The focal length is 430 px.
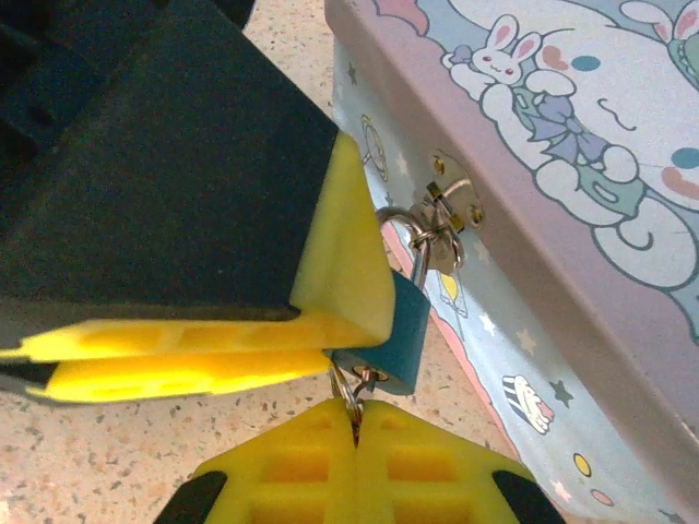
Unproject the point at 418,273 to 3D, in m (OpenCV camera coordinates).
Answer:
(0.017, 0.002, 0.106)

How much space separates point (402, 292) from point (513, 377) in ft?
0.147

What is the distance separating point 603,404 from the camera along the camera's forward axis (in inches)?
3.16

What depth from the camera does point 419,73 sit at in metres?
0.104

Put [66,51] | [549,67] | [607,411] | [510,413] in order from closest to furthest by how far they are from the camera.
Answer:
[66,51] → [607,411] → [549,67] → [510,413]

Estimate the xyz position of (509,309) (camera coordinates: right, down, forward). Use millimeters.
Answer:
(38, 10, 103)

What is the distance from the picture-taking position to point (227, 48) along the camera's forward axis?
6.5 cm

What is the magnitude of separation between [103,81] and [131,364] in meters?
0.048

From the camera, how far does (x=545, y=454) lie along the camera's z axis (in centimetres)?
11.7

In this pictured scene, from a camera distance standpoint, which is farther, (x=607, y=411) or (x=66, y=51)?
(x=607, y=411)

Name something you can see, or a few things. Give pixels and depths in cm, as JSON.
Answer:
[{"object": "white bunny", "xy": [568, 98], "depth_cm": 9.9}, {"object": "thin silvery key", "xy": [352, 391], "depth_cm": 9.2}, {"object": "padlock", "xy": [403, 329], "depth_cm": 9.1}]

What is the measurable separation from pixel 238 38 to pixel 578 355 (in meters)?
0.083

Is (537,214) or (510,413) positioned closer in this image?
(537,214)

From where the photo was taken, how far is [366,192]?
0.073m

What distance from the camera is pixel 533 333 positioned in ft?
0.320

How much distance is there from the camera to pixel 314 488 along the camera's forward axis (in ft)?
0.197

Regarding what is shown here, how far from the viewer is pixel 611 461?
0.298 ft

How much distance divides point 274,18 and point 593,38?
0.588ft
